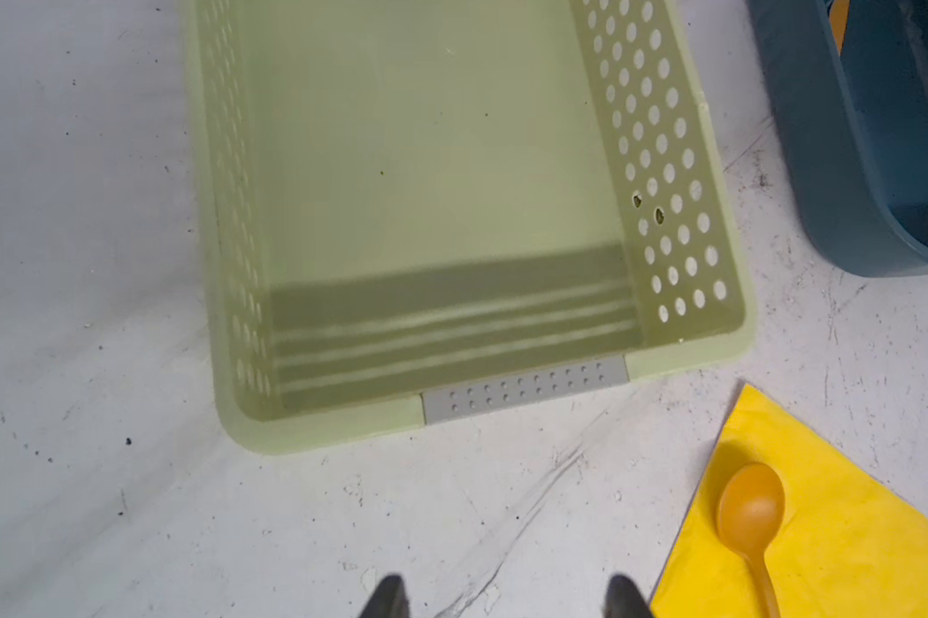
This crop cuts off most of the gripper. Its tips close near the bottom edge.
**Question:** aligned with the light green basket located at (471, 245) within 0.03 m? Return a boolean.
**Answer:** False

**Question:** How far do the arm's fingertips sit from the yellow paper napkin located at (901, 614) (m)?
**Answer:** Around 0.329 m, I'd say.

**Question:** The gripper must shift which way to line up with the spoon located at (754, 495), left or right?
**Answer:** My answer: right.

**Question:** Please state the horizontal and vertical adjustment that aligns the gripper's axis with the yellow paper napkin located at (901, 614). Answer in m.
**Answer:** You'd move 0.211 m right and 0.207 m down.

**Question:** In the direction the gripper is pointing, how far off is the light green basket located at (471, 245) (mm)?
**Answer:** Approx. 223 mm.

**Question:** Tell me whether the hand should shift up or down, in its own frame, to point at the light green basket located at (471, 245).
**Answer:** Move down.

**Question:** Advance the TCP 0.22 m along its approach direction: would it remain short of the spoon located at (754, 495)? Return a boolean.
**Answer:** False

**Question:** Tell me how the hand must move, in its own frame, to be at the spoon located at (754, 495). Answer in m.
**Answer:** Shift 0.125 m right, 0.142 m down and 0.159 m forward.

